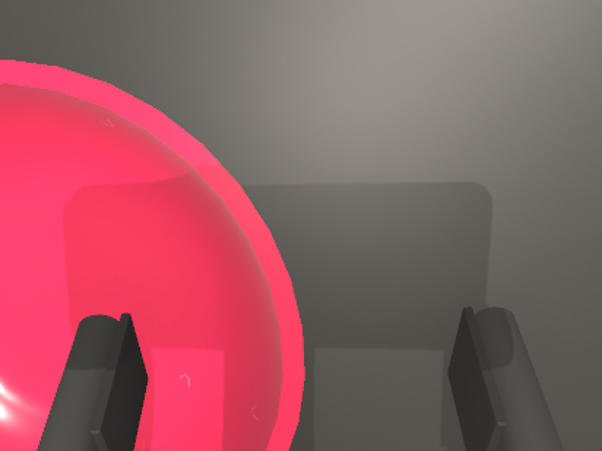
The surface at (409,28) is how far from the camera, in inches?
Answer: 3.6 in or so.
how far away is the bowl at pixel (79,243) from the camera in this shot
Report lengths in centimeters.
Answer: Around 10.3 cm.
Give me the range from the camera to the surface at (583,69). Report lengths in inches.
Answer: Roughly 3.6 in.
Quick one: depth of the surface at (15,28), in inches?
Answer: 3.9 in, roughly.
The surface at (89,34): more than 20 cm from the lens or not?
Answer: No.
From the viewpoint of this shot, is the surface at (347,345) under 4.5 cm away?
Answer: No.
